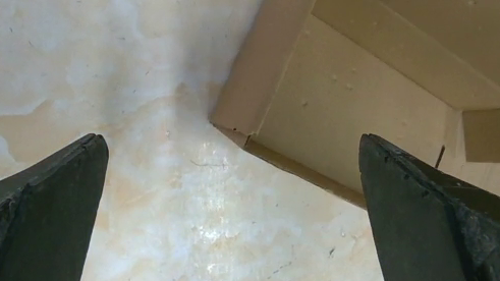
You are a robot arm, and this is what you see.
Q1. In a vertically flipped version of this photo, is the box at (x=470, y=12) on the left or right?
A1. right

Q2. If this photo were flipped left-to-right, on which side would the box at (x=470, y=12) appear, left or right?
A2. left

